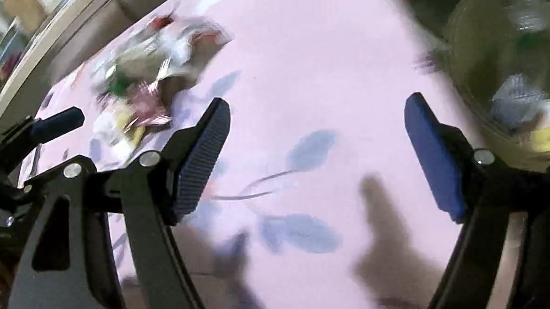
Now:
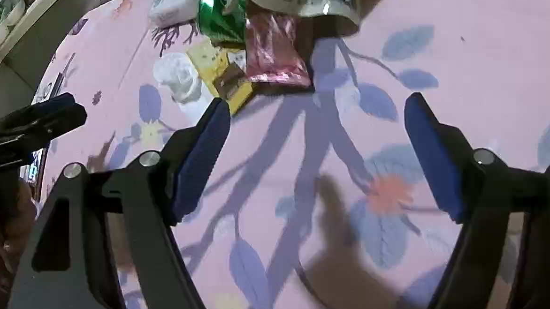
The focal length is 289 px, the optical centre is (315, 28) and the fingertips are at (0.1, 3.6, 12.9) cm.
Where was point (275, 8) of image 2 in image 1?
[143, 76]
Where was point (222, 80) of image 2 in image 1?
[128, 127]
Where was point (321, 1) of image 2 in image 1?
[166, 67]
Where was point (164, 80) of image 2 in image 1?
[100, 132]
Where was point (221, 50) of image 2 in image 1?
[128, 106]
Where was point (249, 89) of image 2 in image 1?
[142, 130]
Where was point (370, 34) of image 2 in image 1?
[203, 83]
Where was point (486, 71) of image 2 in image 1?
[265, 100]
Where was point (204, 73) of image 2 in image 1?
[119, 124]
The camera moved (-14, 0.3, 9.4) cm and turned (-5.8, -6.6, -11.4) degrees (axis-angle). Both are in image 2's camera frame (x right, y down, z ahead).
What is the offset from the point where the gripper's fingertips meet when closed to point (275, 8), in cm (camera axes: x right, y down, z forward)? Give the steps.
Match in image 1: (143, 76)
Lens distortion: too large to triangulate
Depth ≈ 21.8 cm
Right of the camera = (x − centre x) × depth / focal length = (275 − 315) × 21.8 / 289 = -3.0 cm
Down from the camera = (y − centre y) × depth / focal length = (8 − 28) × 21.8 / 289 = -1.5 cm
Offset = (right, down, depth) − fingertips = (-3.0, -1.5, 21.8) − (0.1, 3.6, 12.9) = (-3.1, -5.1, 8.9) cm
Would the fingertips close on that exact spot? no
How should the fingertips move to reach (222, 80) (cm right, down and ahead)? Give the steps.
Match in image 1: (128, 127)
Lens distortion: too large to triangulate
Depth ≈ 23.8 cm
Right of the camera ≈ -8.1 cm
Down from the camera ≈ 4.5 cm
Offset = (right, down, depth) − fingertips = (-8.1, 4.5, 23.8) − (0.1, 3.6, 12.9) = (-8.2, 0.9, 10.9) cm
Would the fingertips close on that exact spot? no
